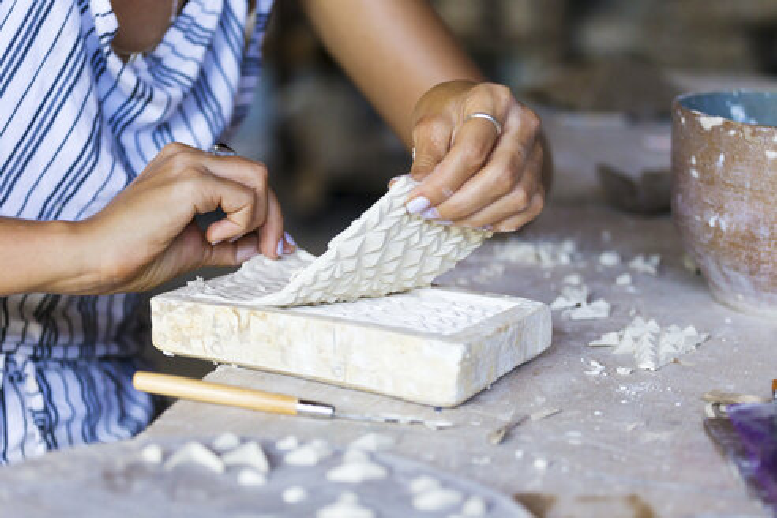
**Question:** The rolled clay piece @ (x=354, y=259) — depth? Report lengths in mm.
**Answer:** Around 903 mm

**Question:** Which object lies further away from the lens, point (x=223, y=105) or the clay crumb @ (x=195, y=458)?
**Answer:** Point (x=223, y=105)

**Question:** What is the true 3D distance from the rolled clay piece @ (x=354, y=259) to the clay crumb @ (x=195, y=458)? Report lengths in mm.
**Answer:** Around 193 mm

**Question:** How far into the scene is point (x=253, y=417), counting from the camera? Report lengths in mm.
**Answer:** Around 831 mm

